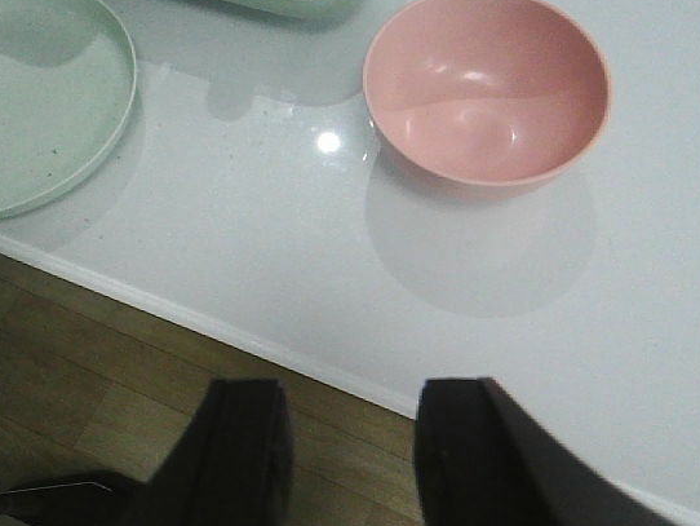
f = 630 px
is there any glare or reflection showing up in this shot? yes, a bright glare spot
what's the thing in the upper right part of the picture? it's an empty pink bowl.
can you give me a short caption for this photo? gripper over a white table with dishes
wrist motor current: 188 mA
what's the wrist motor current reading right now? the wrist motor current is 188 mA.
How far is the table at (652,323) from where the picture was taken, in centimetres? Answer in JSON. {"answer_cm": 35.4}
